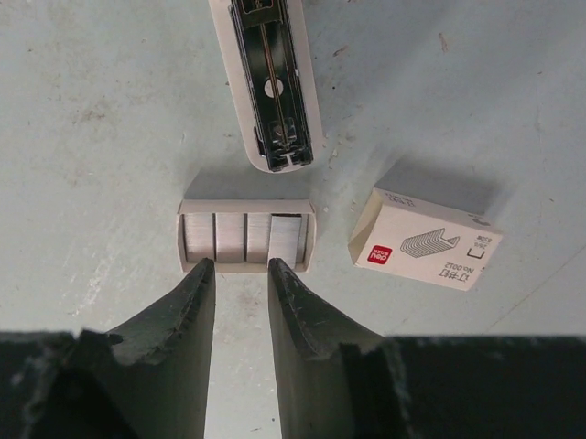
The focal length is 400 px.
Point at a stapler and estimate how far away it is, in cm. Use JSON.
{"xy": [259, 25], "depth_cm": 11.7}
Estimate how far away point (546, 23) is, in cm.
13.8
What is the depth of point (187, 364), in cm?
8.1
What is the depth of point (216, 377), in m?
0.22
